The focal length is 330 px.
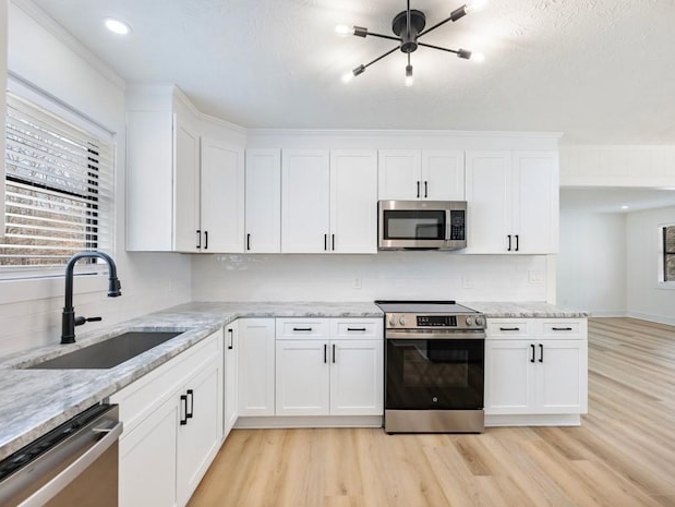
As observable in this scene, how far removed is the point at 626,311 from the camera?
25.2 ft

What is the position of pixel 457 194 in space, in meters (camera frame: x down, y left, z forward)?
(-0.51, -1.04, 2.89)

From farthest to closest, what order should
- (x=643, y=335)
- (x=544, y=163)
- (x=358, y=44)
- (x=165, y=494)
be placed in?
(x=643, y=335) > (x=544, y=163) > (x=358, y=44) > (x=165, y=494)

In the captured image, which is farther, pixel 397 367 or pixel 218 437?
pixel 397 367

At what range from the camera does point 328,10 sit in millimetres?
1514

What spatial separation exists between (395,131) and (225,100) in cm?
143

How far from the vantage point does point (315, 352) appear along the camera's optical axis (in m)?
2.55

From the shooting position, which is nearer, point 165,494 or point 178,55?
point 165,494

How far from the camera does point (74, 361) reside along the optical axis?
154 centimetres

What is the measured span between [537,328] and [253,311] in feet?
7.29

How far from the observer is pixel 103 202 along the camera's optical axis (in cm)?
202

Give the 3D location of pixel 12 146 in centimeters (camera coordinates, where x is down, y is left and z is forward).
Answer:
(-46, 141, 143)

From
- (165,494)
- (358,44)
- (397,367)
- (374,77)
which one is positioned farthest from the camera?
(397,367)

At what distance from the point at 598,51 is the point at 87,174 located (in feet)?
9.63

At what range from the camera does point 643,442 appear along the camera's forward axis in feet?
7.86

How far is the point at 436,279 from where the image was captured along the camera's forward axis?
3176 millimetres

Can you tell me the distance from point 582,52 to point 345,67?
4.27ft

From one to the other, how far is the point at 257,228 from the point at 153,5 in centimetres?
165

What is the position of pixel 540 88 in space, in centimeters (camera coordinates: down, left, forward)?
(-109, -134, 220)

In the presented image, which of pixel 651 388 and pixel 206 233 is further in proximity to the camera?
pixel 651 388

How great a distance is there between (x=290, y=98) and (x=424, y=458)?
8.62ft

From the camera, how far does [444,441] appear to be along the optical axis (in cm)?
241

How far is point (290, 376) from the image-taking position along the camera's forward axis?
255 cm
